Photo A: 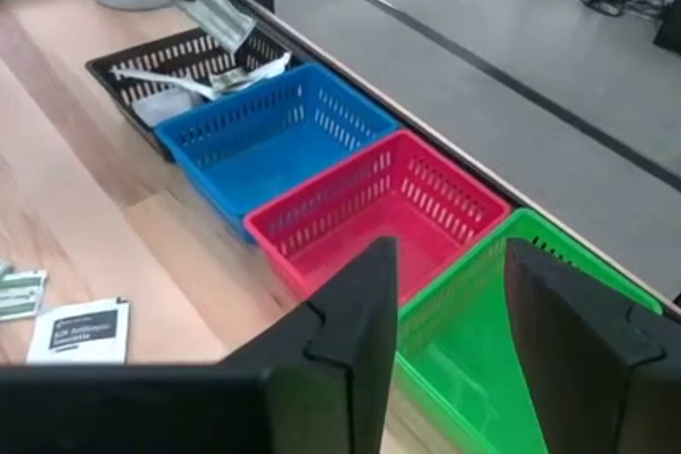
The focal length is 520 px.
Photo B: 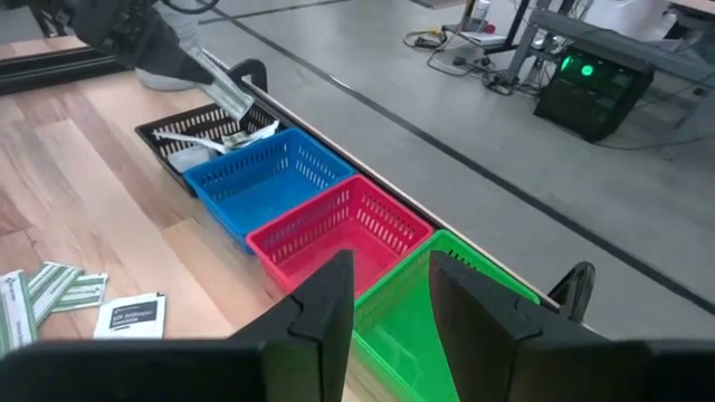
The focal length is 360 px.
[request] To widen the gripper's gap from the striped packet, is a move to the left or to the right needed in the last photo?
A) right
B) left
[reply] A) right
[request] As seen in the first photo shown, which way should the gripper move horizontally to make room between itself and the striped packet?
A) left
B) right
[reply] B) right
